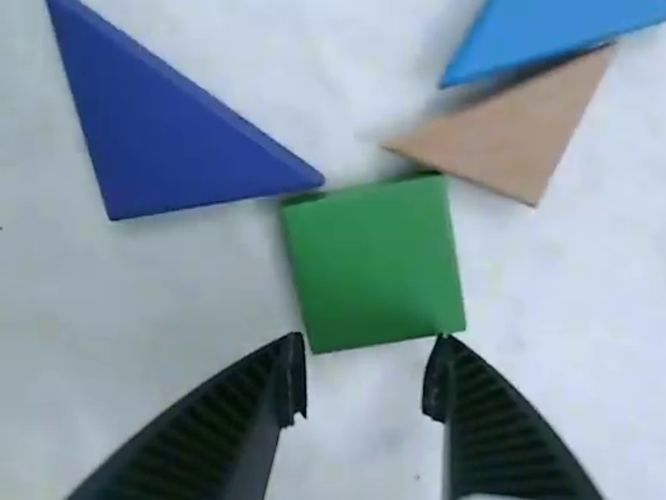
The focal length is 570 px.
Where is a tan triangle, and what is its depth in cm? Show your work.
Pixel: (515, 131)
Endpoints: (496, 92), (540, 199)
Span in pixels = √((540 - 496)² + (199 - 92)²) = 116 px
Physical span ≈ 2.3 cm
Distance from the camera = focal length × physical span / span in pixels = 570 × 2.3 / 116 = 11.3 cm
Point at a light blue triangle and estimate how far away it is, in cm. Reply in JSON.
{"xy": [559, 12], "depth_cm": 10.2}
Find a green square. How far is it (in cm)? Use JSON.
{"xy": [374, 260], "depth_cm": 12.2}
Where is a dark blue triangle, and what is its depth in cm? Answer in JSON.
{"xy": [159, 118], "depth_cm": 11.5}
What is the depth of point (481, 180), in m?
0.115
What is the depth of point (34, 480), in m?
0.159
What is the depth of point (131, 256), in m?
0.135
